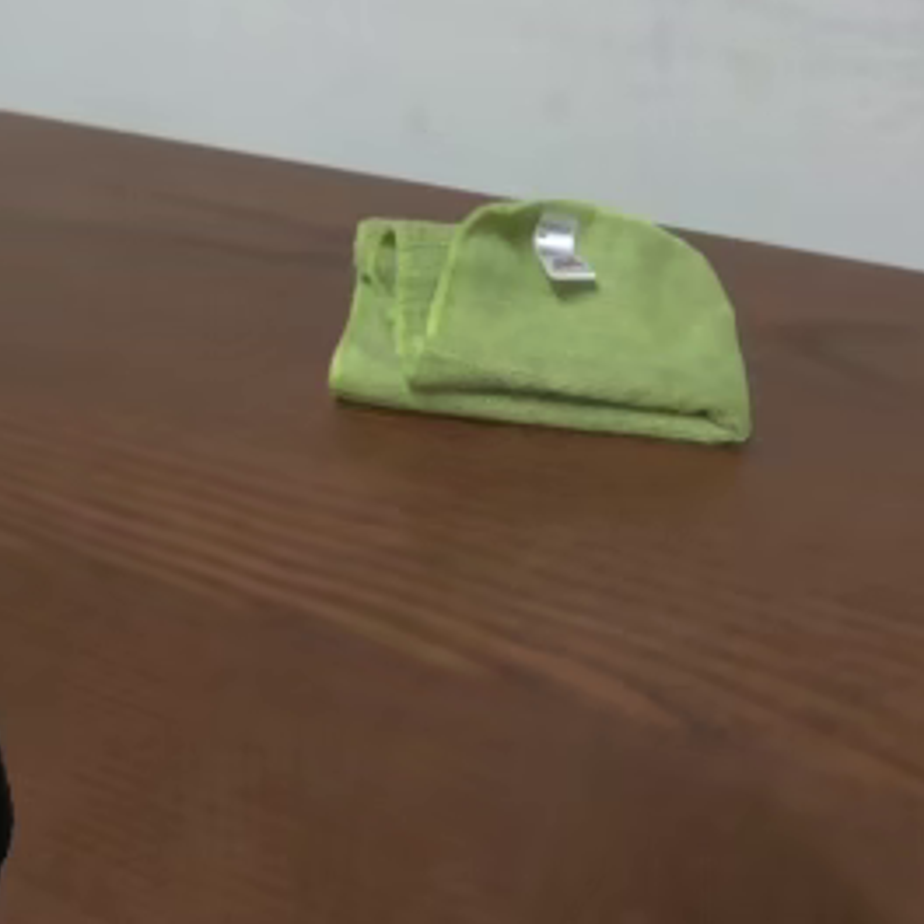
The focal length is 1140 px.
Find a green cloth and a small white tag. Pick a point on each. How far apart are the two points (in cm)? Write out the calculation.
Green cloth: pixel (484, 344), depth ≈ 45.5 cm
Small white tag: pixel (554, 229), depth ≈ 50.1 cm
Difference across the image ≈ 5.9 cm
Depth difference = 50.1 - 45.5 = 4.6 cm
Distance = √(difference across the image² + depth difference²) = √(5.9² + 4.6²) = 7.5 cm
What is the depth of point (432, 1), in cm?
65.7
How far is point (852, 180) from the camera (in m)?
0.628
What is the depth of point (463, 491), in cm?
41.7
